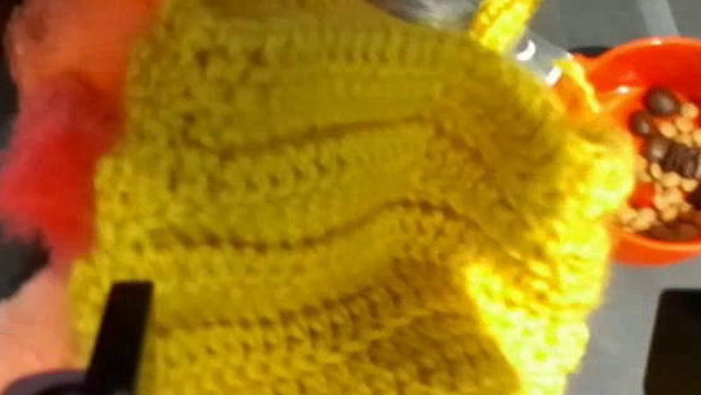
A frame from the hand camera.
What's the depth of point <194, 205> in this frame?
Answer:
18.7 cm
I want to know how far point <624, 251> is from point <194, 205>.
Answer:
15.2 cm
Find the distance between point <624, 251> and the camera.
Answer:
28.7 cm
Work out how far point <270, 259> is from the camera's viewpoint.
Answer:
19.5 cm
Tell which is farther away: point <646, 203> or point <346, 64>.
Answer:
point <646, 203>
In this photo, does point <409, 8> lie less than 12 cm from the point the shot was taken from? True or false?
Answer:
false
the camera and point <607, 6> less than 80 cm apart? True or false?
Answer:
true
